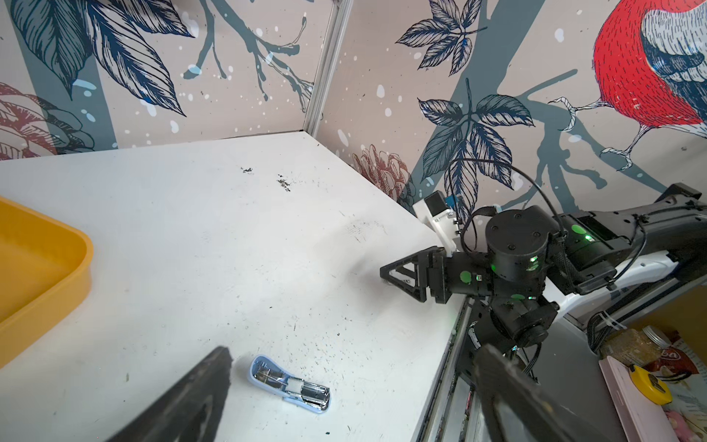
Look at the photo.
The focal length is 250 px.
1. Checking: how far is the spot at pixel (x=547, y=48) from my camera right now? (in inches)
About 20.3 inches
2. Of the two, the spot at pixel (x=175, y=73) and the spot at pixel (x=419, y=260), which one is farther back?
The spot at pixel (x=175, y=73)
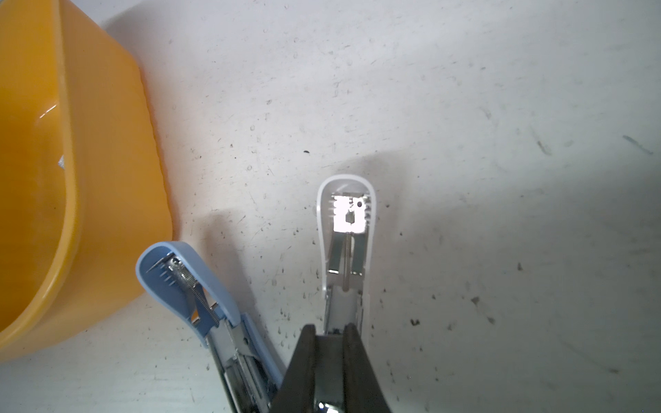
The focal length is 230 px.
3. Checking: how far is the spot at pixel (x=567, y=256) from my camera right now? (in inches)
About 4.2 inches
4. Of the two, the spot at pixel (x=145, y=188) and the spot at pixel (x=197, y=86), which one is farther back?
The spot at pixel (x=197, y=86)
